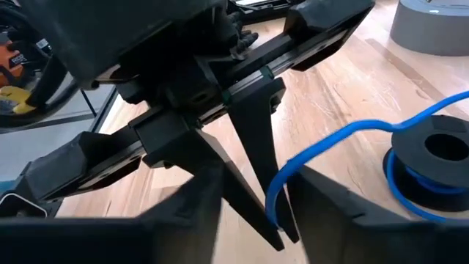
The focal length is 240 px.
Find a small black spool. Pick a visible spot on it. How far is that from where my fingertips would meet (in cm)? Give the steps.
Where the fingertips would meet: pixel (256, 171), depth: about 10.9 cm
Small black spool: pixel (430, 147), depth: about 18.3 cm
Ahead = object depth - fingertip depth = 18.3 - 10.9 = 7.4 cm
Right of the fingertips: about 14.3 cm
Down from the fingertips: about -0.6 cm
Total distance = sqrt(ahead^2 + right^2 + down^2) = sqrt(7.4^2 + 14.3^2 + (-0.6)^2) = 16.1 cm
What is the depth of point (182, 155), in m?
0.110
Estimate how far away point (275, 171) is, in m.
0.117
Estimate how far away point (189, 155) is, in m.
0.111
